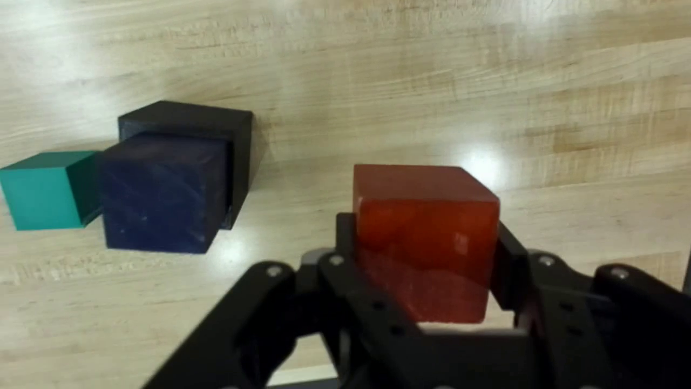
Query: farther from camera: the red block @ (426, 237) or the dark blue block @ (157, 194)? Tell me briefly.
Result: Probably the dark blue block.
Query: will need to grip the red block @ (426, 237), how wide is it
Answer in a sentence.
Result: I'd say 49 mm.
